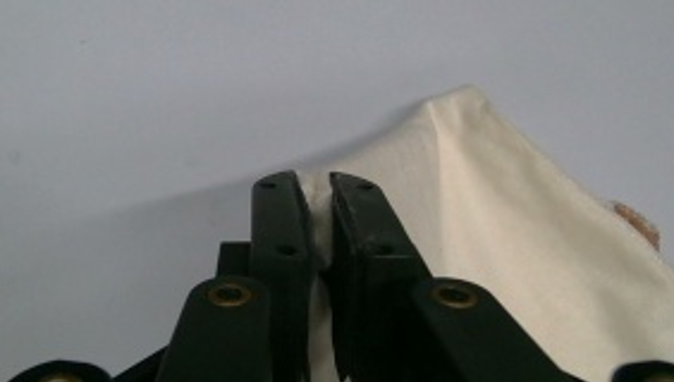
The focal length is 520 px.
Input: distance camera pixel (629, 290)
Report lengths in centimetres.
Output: 17.0 centimetres
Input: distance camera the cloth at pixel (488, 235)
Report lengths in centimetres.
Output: 17.2 centimetres
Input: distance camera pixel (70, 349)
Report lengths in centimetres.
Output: 13.0 centimetres
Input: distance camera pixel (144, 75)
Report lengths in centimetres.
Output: 17.2 centimetres
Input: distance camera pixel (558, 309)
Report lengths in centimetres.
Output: 16.7 centimetres
